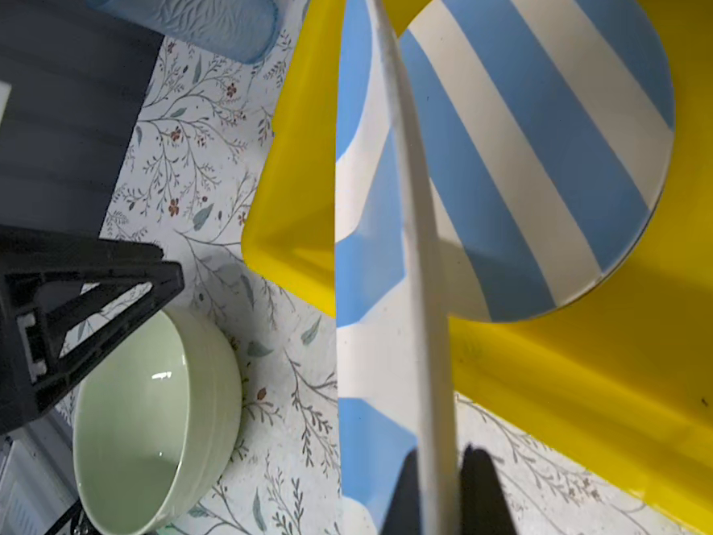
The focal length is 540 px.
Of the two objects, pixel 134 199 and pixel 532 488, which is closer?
pixel 532 488

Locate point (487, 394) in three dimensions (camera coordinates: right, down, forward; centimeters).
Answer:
(5.7, 4.9, 23.7)

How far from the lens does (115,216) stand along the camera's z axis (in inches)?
25.96

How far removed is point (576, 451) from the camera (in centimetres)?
20.8

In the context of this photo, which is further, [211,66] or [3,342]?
[211,66]

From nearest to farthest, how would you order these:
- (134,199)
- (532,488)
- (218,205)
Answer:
1. (532,488)
2. (218,205)
3. (134,199)

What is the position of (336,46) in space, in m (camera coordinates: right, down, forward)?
(-0.013, -0.133, 0.337)

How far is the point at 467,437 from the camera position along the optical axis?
13.72 inches

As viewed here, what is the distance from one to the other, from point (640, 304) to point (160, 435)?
0.427 metres

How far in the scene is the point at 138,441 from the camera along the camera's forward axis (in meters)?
0.531

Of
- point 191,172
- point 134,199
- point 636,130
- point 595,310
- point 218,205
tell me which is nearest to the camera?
point 636,130

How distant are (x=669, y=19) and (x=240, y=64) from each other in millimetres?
404

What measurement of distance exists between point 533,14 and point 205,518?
44.6 cm

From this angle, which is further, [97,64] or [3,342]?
[97,64]

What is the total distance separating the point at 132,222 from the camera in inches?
25.05

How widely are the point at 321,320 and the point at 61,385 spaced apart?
0.194 m

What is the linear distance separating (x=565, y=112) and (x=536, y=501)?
20.5 centimetres

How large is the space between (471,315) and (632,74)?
5.78 inches

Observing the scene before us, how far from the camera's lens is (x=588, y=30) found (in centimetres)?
26.3

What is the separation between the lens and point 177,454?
54.2cm

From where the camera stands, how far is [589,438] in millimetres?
206

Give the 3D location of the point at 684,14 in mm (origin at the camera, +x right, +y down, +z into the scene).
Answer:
(184, -133, 264)

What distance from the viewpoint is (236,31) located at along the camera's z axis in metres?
0.483
